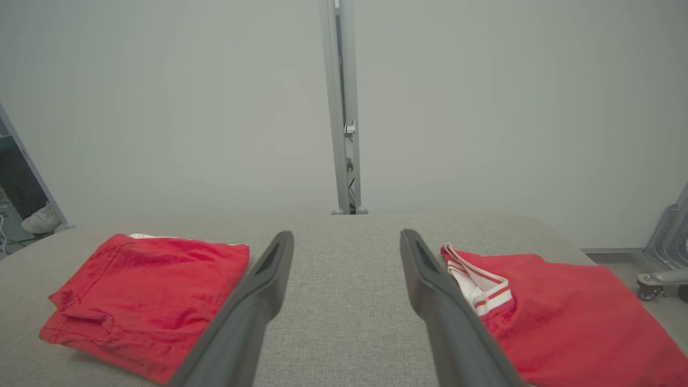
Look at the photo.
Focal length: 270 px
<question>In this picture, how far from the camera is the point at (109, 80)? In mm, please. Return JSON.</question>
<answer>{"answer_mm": 700}</answer>
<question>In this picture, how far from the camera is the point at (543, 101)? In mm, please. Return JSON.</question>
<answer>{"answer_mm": 663}</answer>
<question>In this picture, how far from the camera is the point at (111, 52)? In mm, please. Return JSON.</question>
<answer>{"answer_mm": 669}</answer>
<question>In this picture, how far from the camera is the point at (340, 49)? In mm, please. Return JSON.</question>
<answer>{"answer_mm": 663}</answer>
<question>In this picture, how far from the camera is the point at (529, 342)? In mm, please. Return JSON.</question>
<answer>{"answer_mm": 215}</answer>
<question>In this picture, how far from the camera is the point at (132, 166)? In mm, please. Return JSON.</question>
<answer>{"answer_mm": 813}</answer>
